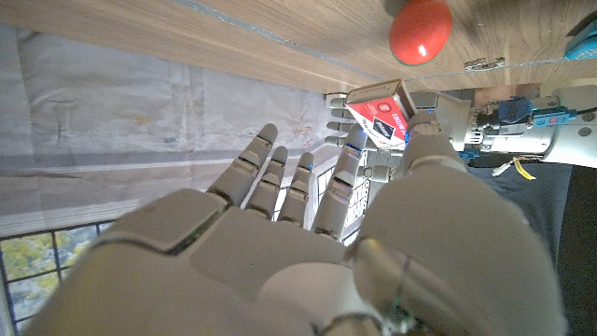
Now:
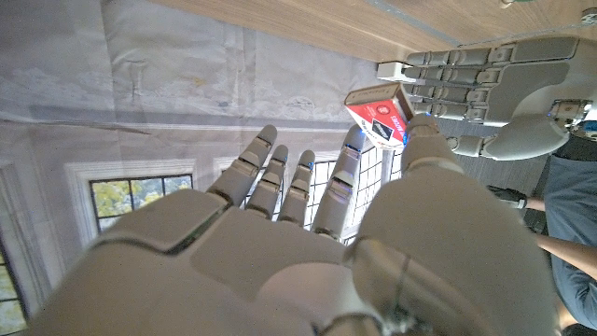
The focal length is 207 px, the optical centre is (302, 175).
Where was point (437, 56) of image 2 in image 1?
hidden
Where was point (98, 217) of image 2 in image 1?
[7, 281]
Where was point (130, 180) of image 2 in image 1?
[53, 232]
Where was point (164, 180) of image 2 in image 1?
[99, 227]
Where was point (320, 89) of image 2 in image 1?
[272, 119]
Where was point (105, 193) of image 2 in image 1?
[18, 251]
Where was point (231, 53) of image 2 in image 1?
[177, 89]
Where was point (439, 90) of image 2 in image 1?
hidden
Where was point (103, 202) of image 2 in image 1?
[14, 261]
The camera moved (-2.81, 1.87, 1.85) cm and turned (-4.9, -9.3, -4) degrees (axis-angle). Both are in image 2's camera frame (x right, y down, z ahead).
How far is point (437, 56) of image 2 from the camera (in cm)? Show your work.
Match in image 1: hidden, so can't triangulate
Depth ≈ 28.2 cm
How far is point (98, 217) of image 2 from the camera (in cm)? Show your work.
Match in image 1: (7, 281)
Lens distortion: small, but non-square pixels can throw off triangulation
Depth ≈ 39.6 cm
